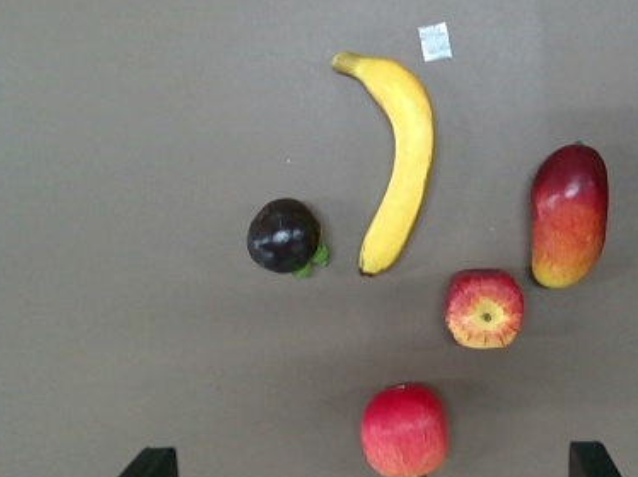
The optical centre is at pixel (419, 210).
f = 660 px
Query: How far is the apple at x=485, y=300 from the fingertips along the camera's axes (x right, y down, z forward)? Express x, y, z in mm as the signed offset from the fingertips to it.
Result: 63, 11, 370
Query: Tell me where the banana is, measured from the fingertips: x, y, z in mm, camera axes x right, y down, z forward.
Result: -12, -163, 380
